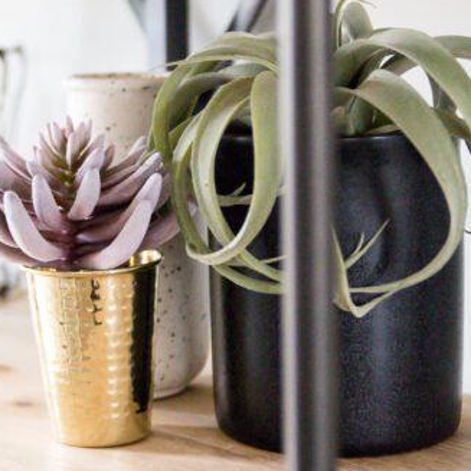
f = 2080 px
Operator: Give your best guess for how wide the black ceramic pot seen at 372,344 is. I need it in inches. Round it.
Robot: 6 in.
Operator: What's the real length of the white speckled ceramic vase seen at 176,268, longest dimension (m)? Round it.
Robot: 0.23 m.
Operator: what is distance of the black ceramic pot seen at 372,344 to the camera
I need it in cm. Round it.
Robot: 132 cm.
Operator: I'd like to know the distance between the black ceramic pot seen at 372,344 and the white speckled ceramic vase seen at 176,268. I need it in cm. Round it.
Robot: 20 cm.
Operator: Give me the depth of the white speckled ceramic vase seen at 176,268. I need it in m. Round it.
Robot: 1.49 m.
